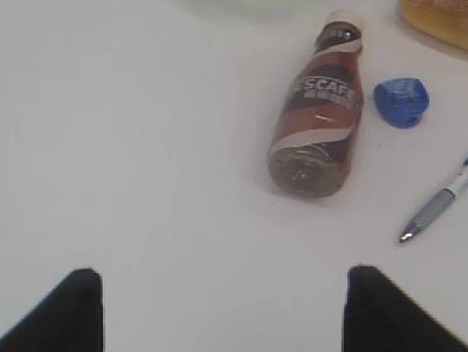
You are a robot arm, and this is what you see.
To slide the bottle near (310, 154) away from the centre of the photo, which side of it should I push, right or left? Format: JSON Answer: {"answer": "left"}
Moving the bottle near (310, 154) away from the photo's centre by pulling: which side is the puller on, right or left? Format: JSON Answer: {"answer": "right"}
